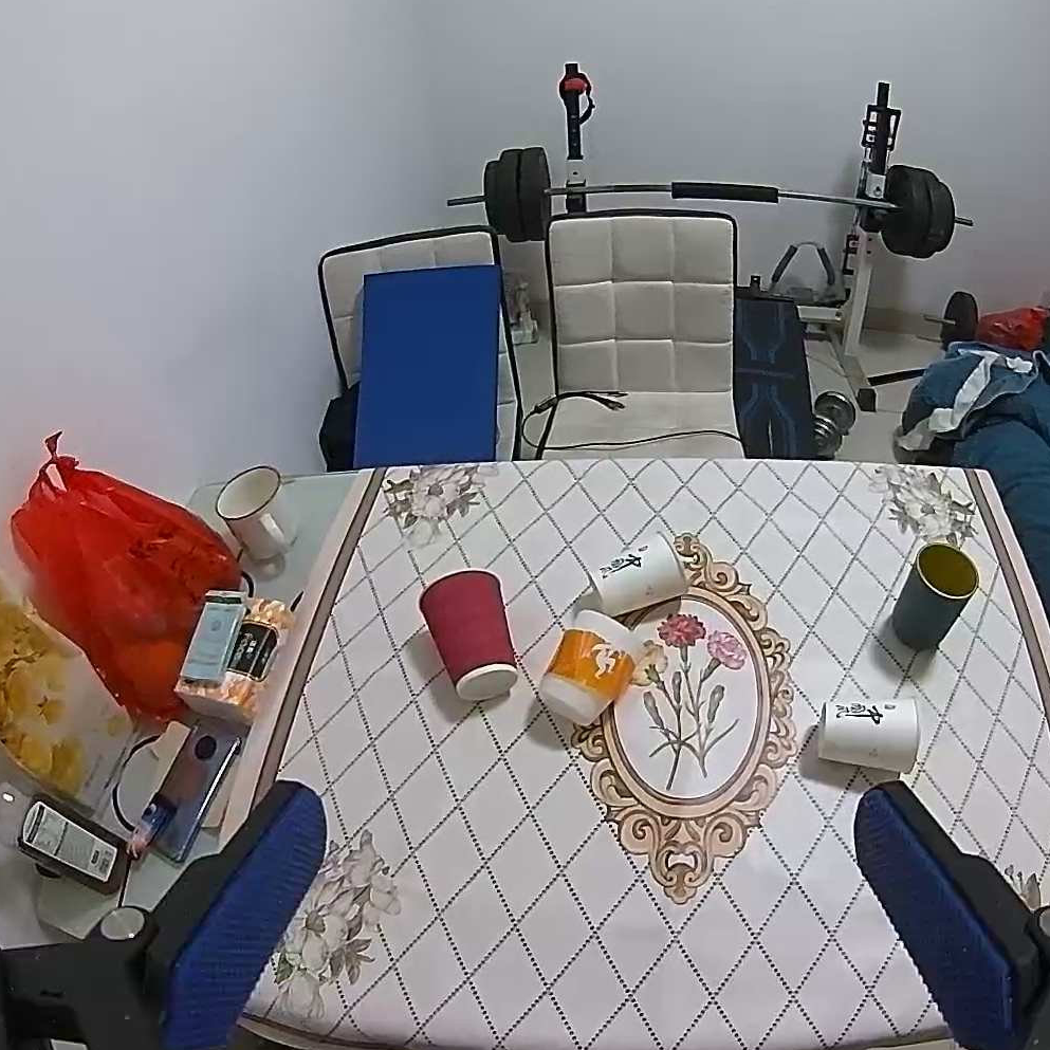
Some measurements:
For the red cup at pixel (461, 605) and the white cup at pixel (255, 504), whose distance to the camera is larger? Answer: white cup
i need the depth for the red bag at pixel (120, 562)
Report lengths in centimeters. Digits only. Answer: 57.9
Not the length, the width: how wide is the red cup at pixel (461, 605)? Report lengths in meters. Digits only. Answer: 0.073
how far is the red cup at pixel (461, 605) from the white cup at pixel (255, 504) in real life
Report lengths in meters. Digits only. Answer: 0.358
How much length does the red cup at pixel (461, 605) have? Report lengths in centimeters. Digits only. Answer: 12.7
